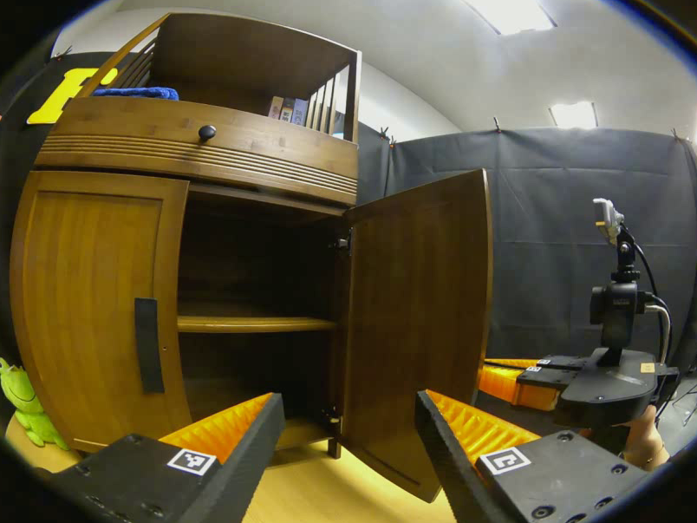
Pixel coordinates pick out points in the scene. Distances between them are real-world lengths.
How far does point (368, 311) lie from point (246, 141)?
37.5 cm

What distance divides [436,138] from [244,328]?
1.51 metres

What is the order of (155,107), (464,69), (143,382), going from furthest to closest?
(464,69), (155,107), (143,382)

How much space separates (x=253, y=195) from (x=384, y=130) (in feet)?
5.21

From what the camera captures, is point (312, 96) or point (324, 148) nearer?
point (324, 148)

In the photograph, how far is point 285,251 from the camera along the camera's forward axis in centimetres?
71.8

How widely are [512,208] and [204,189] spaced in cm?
119.1

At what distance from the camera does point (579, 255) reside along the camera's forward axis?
0.90 meters

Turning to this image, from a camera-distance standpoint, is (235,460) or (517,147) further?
(517,147)

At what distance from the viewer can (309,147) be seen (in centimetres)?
46.2

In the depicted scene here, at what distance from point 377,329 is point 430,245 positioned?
17.0 cm

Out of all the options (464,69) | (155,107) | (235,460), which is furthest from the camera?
(464,69)

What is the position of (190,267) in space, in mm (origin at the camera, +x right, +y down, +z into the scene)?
(-427, 17, 663)

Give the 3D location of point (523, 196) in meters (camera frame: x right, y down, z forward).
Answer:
(0.784, -0.335, 1.038)

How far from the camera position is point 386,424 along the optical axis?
37.2 centimetres

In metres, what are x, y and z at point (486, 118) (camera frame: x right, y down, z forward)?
(1.614, -1.901, 2.544)

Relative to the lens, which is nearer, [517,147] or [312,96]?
[312,96]

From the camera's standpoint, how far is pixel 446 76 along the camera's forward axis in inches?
79.89

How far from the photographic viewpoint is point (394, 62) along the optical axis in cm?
193.1

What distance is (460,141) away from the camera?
1.27 metres

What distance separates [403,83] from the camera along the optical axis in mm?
2246

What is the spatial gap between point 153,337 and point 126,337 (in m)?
0.06

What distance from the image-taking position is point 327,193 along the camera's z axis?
0.47 meters
